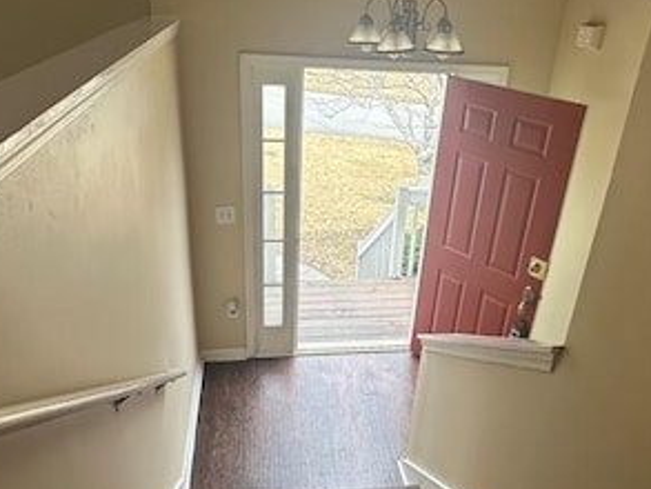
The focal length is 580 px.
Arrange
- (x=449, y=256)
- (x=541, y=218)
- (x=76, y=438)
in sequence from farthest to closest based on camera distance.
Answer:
(x=449, y=256) → (x=541, y=218) → (x=76, y=438)

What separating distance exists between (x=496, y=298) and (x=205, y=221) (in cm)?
183

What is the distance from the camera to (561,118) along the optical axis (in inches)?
114

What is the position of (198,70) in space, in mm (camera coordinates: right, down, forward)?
(-668, -928, 3198)

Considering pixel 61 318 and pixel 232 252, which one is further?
pixel 232 252

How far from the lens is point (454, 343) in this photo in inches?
95.2

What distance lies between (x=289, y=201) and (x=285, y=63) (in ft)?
2.78

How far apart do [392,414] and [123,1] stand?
117 inches

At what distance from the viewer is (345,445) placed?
136 inches

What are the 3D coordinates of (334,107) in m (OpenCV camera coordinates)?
(0.13, -1.68, 7.28)

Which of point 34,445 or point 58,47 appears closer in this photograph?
point 34,445

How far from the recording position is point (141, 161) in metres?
2.19

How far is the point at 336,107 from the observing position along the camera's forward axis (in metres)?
7.28

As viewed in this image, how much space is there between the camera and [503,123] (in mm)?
3177

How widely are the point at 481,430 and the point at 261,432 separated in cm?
163

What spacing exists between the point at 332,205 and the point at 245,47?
4.26m

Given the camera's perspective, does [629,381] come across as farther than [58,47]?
No

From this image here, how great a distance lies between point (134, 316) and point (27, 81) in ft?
3.09

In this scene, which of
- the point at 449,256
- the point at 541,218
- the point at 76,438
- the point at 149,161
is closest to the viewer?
the point at 76,438

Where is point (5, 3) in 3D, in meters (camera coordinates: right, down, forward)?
(-1.79, -1.35, 3.43)

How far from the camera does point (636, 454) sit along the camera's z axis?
132cm

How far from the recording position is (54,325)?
4.19 ft

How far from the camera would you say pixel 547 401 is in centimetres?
180
